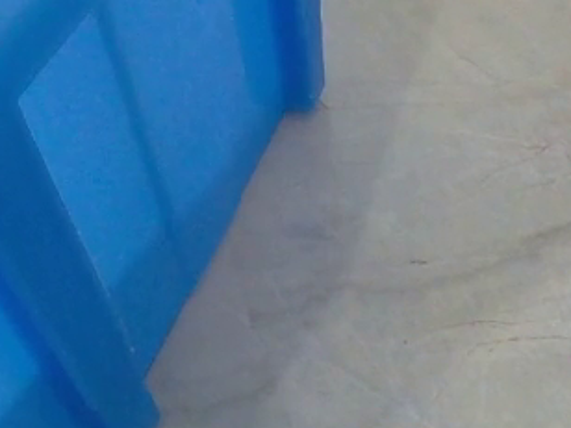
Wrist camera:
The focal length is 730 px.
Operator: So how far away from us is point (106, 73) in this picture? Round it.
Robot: 14 cm.
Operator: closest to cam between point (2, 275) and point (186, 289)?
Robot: Point (2, 275).
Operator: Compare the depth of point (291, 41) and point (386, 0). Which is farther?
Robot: Point (386, 0).
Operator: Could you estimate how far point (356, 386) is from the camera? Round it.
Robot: 18 cm.
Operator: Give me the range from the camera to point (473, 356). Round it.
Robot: 19 cm.
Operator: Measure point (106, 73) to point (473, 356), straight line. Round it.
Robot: 11 cm.
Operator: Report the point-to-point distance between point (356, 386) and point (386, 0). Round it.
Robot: 18 cm.
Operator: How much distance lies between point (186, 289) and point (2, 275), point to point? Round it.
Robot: 9 cm.
